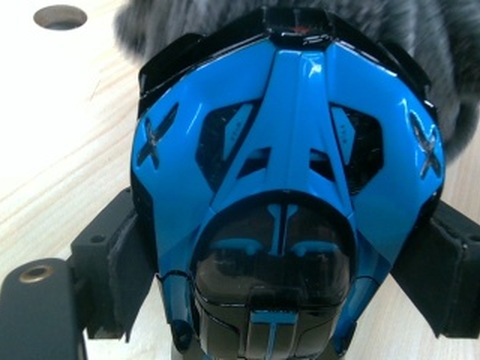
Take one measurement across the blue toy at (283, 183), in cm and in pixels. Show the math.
True size ~ 6.6 cm
Edges: (132, 183), (441, 183)
Apparent size = 441 - 132 = 309 px
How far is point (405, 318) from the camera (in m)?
0.207
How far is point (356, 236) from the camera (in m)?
0.071
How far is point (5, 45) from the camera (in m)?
0.292
